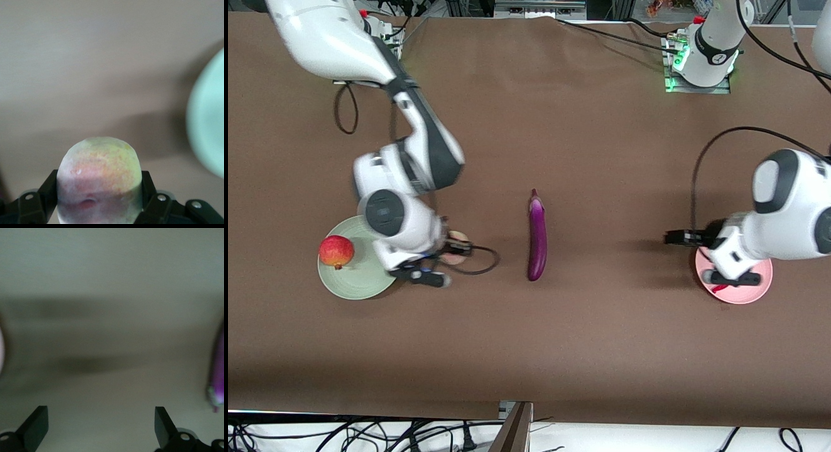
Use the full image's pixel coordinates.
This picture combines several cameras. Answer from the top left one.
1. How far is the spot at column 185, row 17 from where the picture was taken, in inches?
I'd estimate 9.2 in.
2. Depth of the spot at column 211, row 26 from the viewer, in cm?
About 23.4 cm.
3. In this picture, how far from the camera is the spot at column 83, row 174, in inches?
Somewhere near 4.6 in.
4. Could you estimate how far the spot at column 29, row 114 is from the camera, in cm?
Roughly 28.0 cm.
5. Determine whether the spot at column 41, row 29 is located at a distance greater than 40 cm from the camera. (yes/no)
no
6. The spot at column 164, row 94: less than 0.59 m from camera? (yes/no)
yes
